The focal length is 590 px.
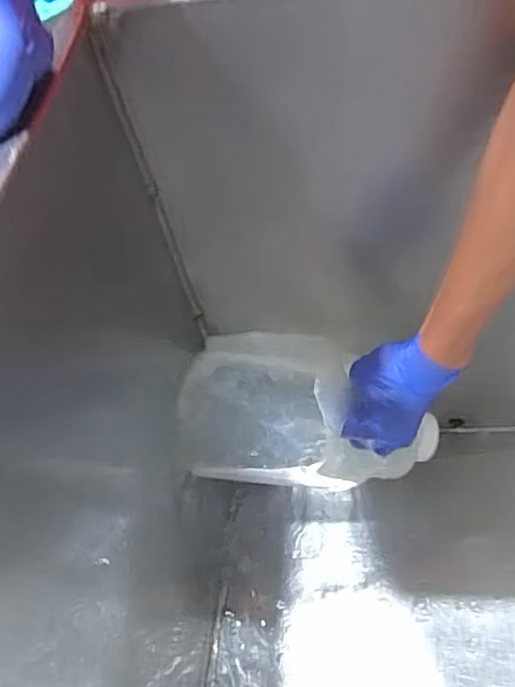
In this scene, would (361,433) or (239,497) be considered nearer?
(361,433)

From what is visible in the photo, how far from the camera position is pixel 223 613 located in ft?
2.18

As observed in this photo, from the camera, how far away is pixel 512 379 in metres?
0.75

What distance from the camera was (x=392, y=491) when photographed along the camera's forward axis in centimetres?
72.9

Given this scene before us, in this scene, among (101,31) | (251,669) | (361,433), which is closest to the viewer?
(101,31)

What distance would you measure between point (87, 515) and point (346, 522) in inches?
20.25

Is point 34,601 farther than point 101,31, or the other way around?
point 34,601

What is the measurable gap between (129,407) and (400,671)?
1.356 ft

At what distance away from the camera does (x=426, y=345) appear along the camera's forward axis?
0.49 meters

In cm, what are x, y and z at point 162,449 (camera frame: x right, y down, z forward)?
(-9.7, 11.1, 60.8)

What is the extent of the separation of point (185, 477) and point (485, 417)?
0.41 metres

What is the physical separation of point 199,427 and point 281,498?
20.1 centimetres

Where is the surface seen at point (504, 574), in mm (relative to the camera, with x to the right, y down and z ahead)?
(293, 274, 650)

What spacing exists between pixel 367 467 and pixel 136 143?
0.38 meters

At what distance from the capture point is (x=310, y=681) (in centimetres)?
61.6

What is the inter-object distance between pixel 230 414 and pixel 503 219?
0.34 m

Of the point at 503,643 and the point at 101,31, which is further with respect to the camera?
the point at 503,643

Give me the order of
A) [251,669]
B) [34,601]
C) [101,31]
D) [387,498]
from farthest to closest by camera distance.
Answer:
[34,601] > [387,498] > [251,669] > [101,31]

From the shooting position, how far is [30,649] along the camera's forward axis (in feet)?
3.04

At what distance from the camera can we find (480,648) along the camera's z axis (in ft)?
1.94

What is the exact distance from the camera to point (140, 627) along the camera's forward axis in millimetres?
833

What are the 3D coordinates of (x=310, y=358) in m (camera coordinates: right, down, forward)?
(0.060, 0.018, 0.650)

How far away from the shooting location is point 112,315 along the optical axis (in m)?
0.62
